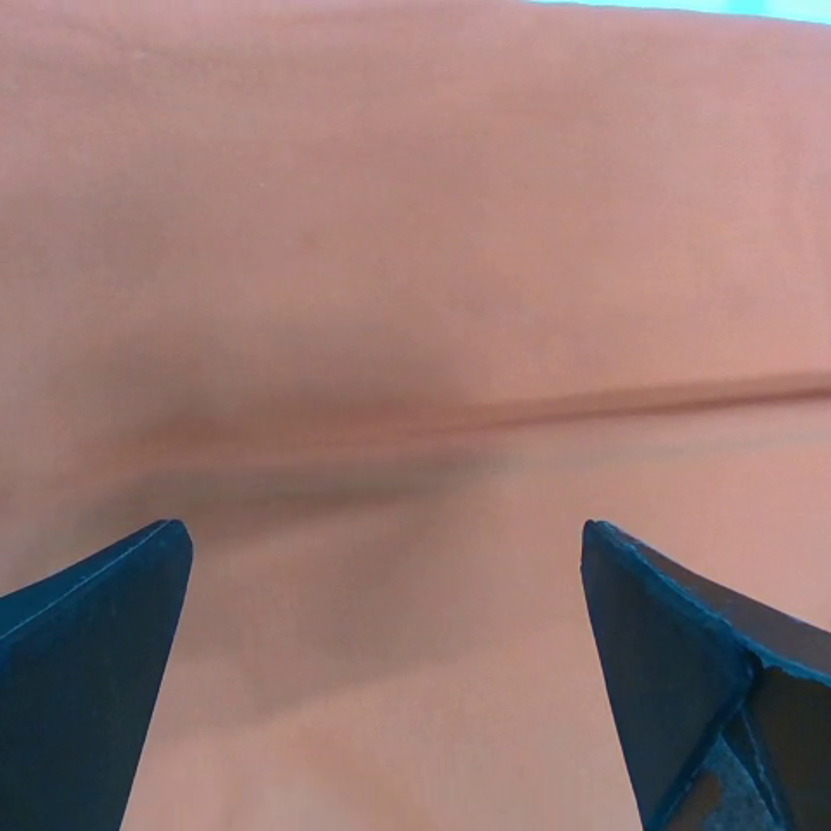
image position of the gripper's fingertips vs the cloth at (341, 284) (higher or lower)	lower
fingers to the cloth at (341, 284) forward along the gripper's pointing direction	2.3 inches
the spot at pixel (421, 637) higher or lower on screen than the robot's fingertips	lower
